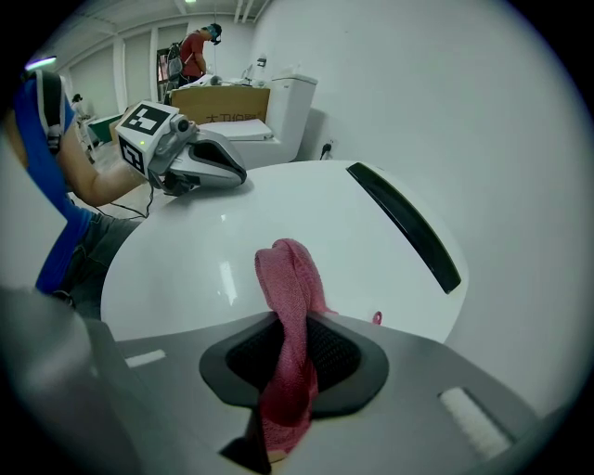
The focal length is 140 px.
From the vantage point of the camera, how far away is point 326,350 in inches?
2.74

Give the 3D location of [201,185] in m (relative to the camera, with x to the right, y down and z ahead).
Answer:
(-0.138, -0.078, 0.174)

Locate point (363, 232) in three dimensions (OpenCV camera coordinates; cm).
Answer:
(9.5, -0.9, 18.8)

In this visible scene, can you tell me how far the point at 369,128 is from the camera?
422 mm

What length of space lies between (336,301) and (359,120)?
0.668m

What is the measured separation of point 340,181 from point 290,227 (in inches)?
6.15

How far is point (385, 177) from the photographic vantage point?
27.0 centimetres

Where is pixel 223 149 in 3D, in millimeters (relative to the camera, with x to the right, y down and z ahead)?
(-108, -131, 173)

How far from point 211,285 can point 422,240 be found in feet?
0.983

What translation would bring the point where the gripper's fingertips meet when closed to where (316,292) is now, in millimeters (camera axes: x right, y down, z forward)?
(25, -6, 11)

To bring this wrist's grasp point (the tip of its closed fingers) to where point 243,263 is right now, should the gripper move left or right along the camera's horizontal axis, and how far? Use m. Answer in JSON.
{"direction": "left", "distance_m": 0.050}

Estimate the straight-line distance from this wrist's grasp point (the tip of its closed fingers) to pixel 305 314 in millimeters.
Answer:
17

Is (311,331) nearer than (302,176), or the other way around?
(311,331)

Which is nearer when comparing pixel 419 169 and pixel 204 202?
pixel 204 202

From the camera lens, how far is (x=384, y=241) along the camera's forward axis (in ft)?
0.602

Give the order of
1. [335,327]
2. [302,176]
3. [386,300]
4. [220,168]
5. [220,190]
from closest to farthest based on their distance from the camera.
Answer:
[335,327]
[386,300]
[220,168]
[220,190]
[302,176]

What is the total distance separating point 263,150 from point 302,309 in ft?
2.471

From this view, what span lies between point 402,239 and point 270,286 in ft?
0.681

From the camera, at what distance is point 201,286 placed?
123mm

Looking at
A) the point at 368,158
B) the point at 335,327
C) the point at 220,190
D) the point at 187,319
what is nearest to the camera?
the point at 335,327

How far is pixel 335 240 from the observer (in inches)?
6.88

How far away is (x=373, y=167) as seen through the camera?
0.297m

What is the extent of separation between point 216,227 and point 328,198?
6.78 inches

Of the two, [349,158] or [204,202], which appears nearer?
[204,202]

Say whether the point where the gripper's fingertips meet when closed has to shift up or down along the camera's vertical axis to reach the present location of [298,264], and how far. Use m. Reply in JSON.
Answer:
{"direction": "up", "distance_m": 0.030}

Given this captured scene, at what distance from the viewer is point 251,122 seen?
2.191 ft

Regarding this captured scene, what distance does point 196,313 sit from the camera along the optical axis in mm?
108
